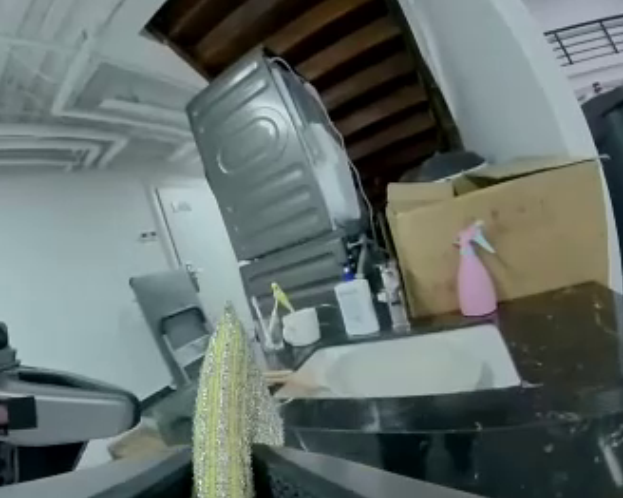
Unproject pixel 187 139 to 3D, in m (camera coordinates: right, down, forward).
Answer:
(-1.206, -1.155, 2.701)

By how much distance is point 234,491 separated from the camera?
65 millimetres

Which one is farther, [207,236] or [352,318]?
[207,236]

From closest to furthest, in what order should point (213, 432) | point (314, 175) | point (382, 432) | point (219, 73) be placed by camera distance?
point (213, 432) < point (382, 432) < point (314, 175) < point (219, 73)

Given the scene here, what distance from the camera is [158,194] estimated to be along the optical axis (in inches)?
107.78

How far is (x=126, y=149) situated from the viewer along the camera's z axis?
240.6cm

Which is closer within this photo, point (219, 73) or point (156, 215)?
point (219, 73)

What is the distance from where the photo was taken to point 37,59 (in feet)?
3.947

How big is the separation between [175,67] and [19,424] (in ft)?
7.690

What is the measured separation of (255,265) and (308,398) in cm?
84.5

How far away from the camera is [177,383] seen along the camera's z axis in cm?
202.7

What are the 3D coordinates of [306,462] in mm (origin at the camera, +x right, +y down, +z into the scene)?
(2, 67, 77)

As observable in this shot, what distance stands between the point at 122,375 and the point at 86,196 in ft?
5.162

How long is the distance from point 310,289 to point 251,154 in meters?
0.623

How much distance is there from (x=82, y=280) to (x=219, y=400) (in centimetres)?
236.5

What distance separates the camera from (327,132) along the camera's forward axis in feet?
4.331

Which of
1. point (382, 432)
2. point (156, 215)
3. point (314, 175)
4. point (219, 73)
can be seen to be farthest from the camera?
point (156, 215)

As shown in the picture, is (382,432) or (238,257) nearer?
(382,432)

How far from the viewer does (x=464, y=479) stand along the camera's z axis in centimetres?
28.5

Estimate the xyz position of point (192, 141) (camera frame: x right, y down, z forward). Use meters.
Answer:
(-1.186, -1.166, 2.802)

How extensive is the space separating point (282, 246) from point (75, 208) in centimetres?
193.4

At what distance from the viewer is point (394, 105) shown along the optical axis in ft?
7.422

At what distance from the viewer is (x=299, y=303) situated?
120.4 centimetres
